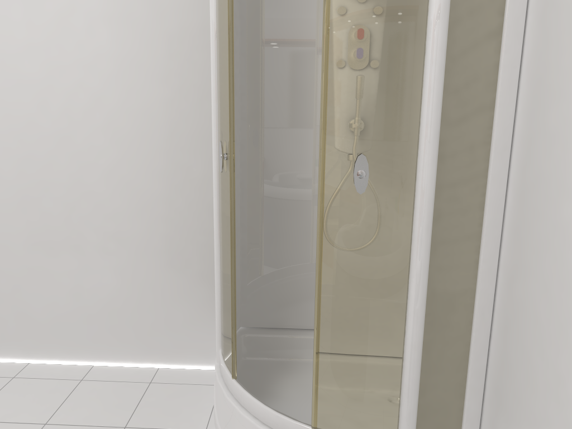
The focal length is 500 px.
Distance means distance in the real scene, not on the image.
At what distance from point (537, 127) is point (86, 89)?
72.6 inches

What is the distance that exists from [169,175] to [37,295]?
0.92m

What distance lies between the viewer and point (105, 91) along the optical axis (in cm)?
221

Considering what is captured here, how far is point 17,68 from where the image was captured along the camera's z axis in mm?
2207

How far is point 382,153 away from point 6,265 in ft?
6.53

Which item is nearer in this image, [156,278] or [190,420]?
[190,420]

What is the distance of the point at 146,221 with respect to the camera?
91.9 inches

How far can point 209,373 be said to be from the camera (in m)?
2.44

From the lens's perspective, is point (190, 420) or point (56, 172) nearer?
point (190, 420)

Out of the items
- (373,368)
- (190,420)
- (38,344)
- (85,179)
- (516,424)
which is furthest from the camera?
(38,344)

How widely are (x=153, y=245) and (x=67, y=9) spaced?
1.10m

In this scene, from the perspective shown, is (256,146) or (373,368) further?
(256,146)

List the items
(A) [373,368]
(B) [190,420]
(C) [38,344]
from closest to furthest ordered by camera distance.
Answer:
(A) [373,368] → (B) [190,420] → (C) [38,344]

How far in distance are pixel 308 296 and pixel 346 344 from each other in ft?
2.94

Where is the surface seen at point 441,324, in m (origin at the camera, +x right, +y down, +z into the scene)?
(0.45, 0.32, 1.42)

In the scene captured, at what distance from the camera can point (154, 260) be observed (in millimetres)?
2373

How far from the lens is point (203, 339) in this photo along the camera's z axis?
2452 mm

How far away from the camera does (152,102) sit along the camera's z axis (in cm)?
221

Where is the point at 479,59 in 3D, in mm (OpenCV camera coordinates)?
(496, -397, 1270)

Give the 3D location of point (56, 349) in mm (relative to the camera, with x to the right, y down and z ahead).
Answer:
(-1157, 681, 2500)

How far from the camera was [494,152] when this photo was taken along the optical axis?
132cm

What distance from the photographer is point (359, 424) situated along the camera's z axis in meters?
1.51

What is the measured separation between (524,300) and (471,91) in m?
0.55
